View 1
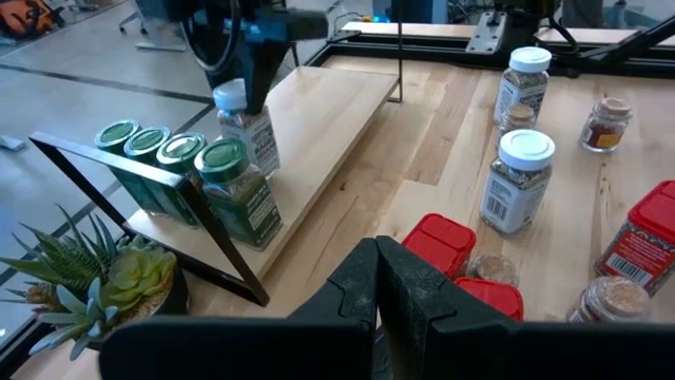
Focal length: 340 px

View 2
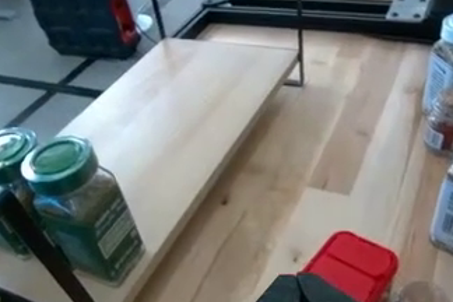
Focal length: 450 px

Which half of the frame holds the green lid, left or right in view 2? left
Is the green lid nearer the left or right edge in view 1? left
